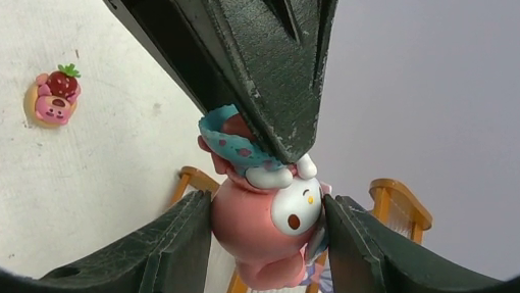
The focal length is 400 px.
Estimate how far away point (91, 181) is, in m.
0.500
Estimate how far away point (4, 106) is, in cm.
44.4
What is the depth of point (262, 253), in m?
0.134
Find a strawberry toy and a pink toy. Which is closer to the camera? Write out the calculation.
Strawberry toy: at (62, 82), depth ≈ 44.3 cm
Pink toy: at (264, 226), depth ≈ 13.1 cm
Depths: 13.1 < 44.3
Closer: pink toy
